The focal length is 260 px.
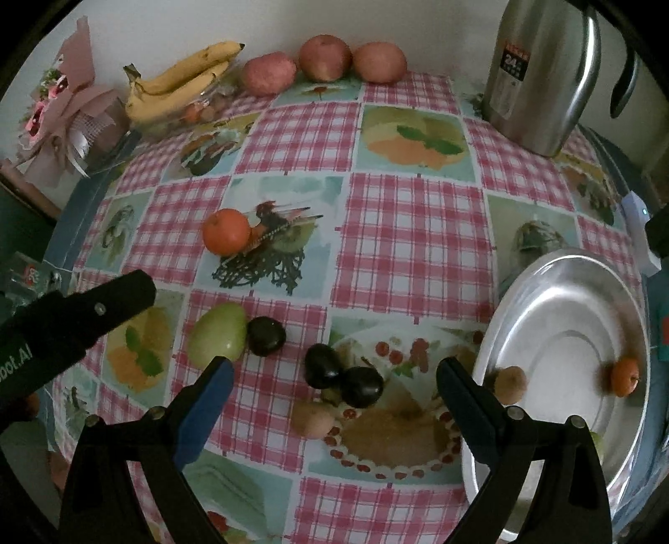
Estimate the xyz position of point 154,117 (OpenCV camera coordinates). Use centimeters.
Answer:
(-26.6, -25.3, 24.7)

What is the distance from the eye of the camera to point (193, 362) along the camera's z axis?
0.151 meters

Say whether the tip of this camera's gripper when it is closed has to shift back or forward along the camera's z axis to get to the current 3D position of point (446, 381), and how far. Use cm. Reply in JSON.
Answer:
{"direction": "back", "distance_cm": 3.4}

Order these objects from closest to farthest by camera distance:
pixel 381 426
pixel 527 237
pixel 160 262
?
1. pixel 381 426
2. pixel 527 237
3. pixel 160 262

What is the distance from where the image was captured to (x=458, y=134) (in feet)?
0.713

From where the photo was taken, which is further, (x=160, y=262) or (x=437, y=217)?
(x=160, y=262)

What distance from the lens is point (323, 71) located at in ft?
0.846

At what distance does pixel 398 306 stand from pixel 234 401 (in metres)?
0.138

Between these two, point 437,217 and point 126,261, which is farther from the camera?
point 126,261

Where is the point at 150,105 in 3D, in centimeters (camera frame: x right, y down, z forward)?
(-28.1, -28.0, 24.0)

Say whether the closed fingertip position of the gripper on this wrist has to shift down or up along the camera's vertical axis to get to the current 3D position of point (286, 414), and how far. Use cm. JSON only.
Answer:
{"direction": "down", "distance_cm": 5.1}

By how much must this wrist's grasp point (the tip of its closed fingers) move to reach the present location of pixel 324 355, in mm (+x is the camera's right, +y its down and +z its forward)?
(-6, 4, 20)

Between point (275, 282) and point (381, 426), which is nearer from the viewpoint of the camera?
point (381, 426)

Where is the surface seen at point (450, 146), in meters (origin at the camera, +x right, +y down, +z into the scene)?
(0.119, -0.143, 0.212)

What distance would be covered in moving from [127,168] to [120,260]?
204 millimetres

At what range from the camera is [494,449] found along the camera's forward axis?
0.182ft

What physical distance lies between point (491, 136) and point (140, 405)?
462 millimetres

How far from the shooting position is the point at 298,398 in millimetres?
163

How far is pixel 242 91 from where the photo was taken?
0.308m

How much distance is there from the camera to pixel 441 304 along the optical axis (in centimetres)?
16.9

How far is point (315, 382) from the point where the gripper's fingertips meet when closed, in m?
0.031

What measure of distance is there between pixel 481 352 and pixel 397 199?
13.7 cm

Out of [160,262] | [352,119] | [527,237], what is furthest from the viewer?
[352,119]

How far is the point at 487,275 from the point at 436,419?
11.2cm

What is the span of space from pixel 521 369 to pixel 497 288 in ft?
0.210

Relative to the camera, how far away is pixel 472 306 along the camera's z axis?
165mm

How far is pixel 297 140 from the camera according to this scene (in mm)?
236
